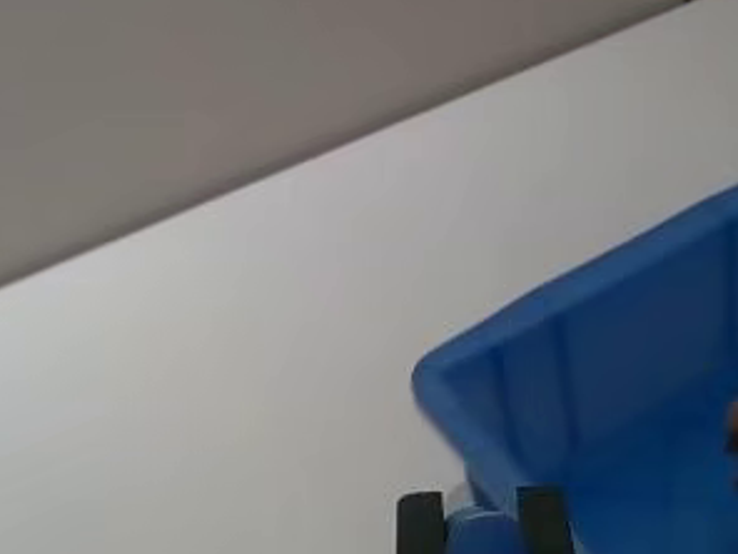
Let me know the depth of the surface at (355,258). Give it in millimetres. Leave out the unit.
465
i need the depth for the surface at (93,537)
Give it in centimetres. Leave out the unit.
37
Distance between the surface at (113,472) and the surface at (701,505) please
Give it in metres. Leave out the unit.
0.22
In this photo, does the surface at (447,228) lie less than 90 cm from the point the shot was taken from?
yes
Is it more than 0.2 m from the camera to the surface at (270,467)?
yes
